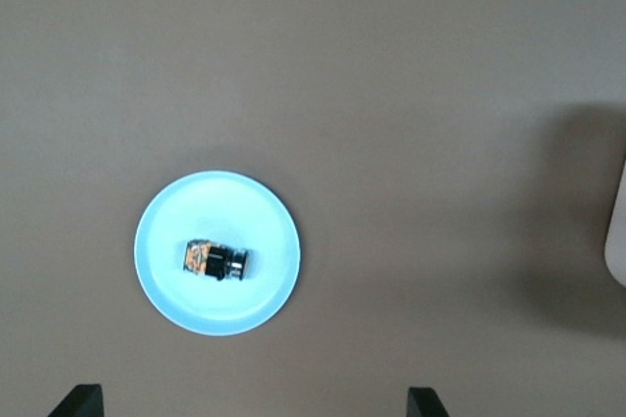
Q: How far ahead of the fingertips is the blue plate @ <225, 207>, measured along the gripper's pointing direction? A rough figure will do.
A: approximately 0.42 meters
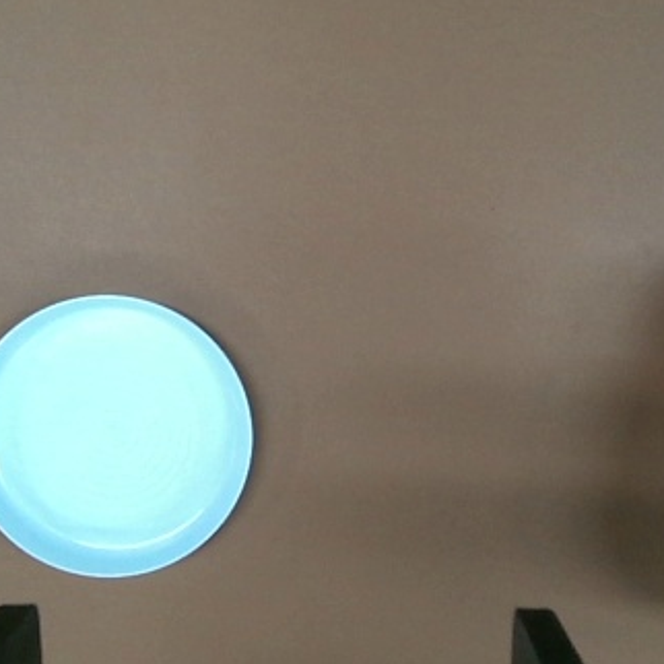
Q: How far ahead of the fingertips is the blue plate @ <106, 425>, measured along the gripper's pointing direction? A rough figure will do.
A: approximately 0.37 meters
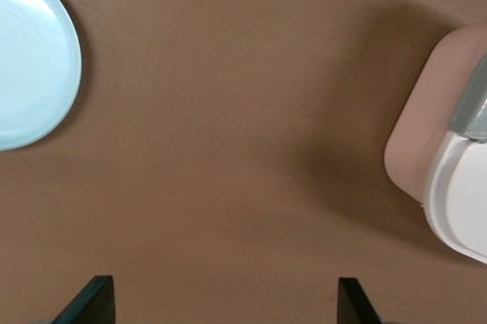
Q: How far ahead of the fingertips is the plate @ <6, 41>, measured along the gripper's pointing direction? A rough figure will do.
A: approximately 0.22 meters
